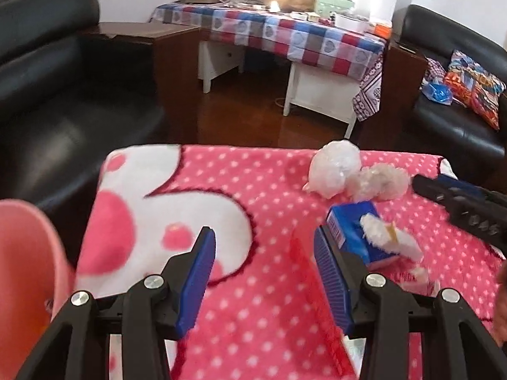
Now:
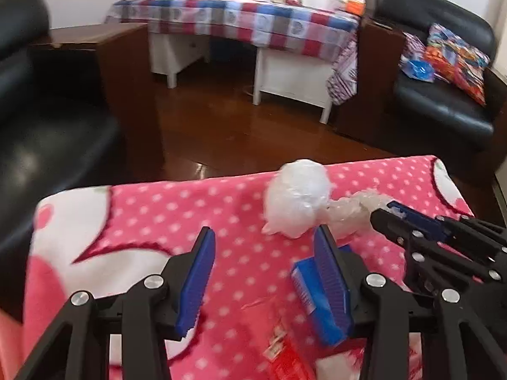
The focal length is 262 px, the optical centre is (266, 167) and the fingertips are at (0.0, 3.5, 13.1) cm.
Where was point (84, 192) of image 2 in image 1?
[156, 147]
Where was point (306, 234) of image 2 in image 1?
[337, 196]
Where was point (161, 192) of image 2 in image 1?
[225, 153]
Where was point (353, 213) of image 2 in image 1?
[379, 183]
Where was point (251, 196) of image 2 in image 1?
[297, 163]
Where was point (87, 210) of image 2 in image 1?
[159, 160]
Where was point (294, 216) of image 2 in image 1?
[331, 180]
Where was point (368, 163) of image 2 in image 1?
[387, 153]
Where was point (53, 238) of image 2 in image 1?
[125, 177]
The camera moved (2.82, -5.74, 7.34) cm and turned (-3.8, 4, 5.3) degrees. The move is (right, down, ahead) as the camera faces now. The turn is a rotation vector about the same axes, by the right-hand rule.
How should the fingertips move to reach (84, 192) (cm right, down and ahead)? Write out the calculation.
In image 1: (156, 147)
Lens distortion: too large to triangulate
Depth ≈ 22.4 cm
Right of the camera ≈ -19.0 cm
Down from the camera ≈ 2.6 cm
From the fingertips = (right, down, depth) − fingertips = (-19.0, 2.6, 22.4) − (0.0, 3.5, 13.1) = (-19.0, -0.9, 9.3) cm
Between the fingers? no
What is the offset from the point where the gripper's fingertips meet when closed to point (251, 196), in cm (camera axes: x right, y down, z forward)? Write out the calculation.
In image 1: (297, 163)
Lens distortion: small
Without the rotation = (297, 163) rotated by (3.8, -4, -5.3) degrees = (277, 144)
Shift in y = 144 − 196 = -52 px
Pixels from centre = 144 − 167 = -23 px
Depth = (focal length × move down − pixels from centre × move ahead) ÷ shift = (262 × (-5.74) − (-23) × 7.34) ÷ (-52) = (-1503.88 − (-168.82)) ÷ (-52) = -1335.06 ÷ (-52) = 25.7 cm
Right of the camera = (x − centre x) × depth ÷ focal length = (251 − 266) × 25.7 ÷ 262 = -1.5 cm
Down from the camera = (y − centre y) × depth ÷ focal length = (196 − 167) × 25.7 ÷ 262 = 2.8 cm
From the fingertips = (right, down, depth) − fingertips = (-1.5, 2.8, 25.7) − (0.0, 3.5, 13.1) = (-1.5, -0.7, 12.6) cm
Between the fingers? no
